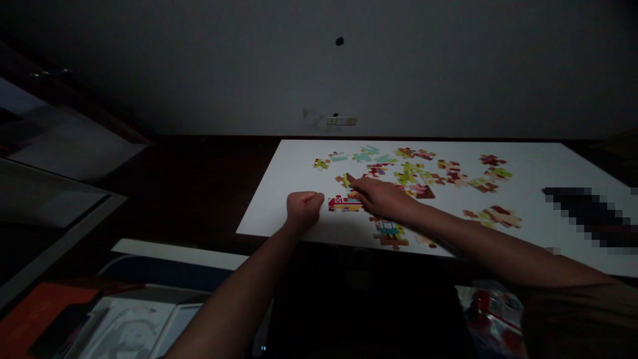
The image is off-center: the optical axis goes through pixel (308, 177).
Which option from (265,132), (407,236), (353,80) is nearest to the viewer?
(407,236)

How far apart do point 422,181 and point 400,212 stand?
191mm

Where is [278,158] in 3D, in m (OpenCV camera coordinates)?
(-0.101, -0.086, 0.521)

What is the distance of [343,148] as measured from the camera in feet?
1.738

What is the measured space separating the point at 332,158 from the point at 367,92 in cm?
103.6

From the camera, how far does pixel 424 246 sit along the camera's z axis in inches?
12.09

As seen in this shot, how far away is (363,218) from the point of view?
1.168ft

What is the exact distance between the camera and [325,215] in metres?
0.370

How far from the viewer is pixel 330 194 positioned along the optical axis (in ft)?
1.328

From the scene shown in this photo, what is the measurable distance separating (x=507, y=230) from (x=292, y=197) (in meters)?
0.456

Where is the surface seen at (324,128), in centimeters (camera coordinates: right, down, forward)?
(14.0, -57.1, 136.5)

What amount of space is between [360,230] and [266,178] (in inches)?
12.37

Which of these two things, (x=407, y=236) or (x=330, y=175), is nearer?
(x=407, y=236)

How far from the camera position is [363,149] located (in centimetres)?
51.9

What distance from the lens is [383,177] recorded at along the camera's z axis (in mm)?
431

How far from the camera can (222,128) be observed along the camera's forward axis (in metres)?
1.428

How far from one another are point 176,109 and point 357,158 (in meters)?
1.865

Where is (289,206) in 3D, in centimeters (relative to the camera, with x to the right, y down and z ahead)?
(-3.8, 7.8, 31.0)

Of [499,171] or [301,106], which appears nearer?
[499,171]

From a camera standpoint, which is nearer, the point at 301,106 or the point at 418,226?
the point at 418,226

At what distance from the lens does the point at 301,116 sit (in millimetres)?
1311

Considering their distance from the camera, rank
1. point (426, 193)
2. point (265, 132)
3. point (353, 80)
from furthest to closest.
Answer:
point (265, 132)
point (353, 80)
point (426, 193)

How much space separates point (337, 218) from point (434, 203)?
241mm
